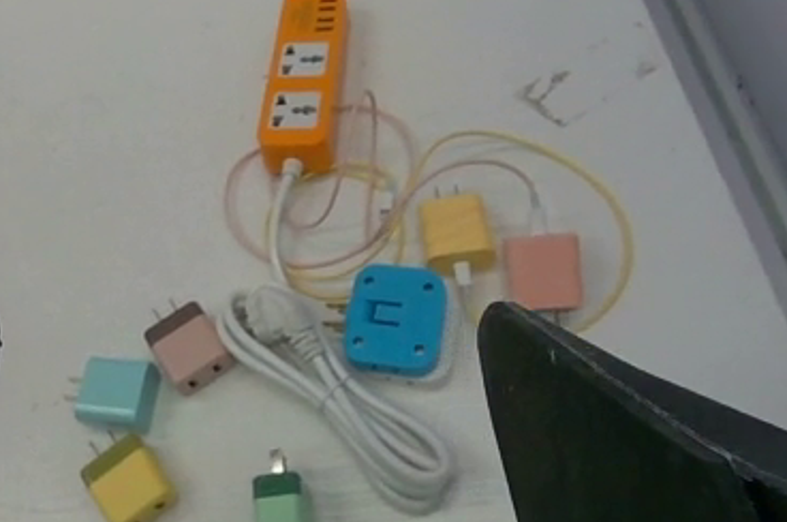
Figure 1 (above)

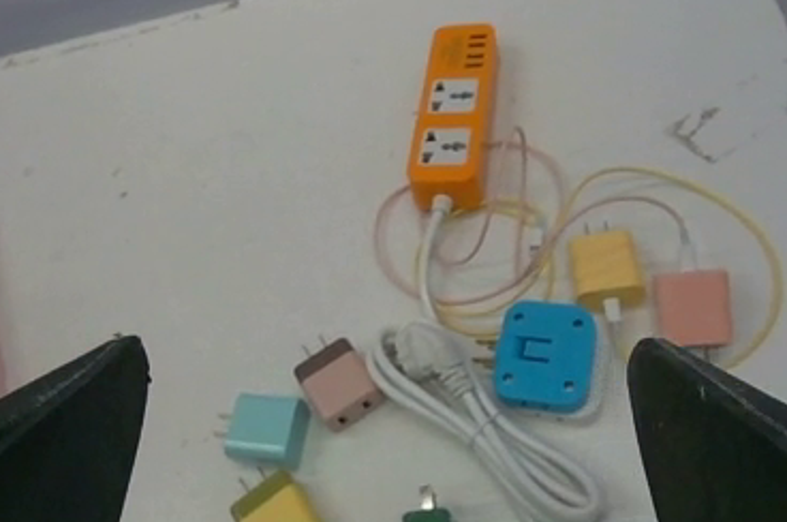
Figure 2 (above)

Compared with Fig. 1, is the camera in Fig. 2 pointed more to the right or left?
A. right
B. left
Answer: B.
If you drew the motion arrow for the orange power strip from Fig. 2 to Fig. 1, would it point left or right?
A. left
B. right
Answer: A.
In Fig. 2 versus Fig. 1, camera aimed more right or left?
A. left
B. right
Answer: A.
